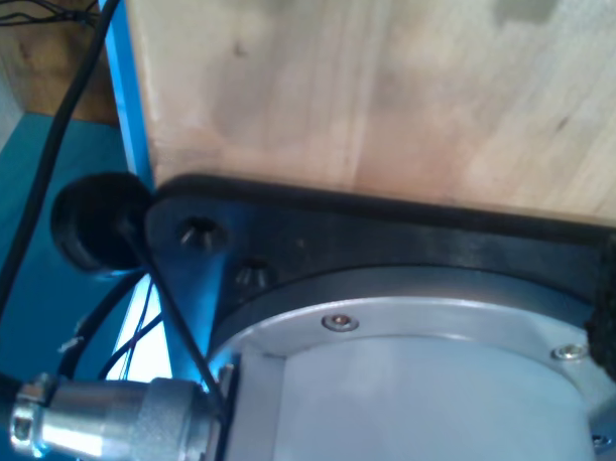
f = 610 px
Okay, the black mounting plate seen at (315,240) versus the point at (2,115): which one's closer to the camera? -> the black mounting plate seen at (315,240)
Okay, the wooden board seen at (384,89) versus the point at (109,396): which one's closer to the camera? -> the wooden board seen at (384,89)
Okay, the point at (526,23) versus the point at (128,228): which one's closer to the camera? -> the point at (526,23)
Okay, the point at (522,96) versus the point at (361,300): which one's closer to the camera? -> the point at (522,96)
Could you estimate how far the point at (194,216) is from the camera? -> 129mm
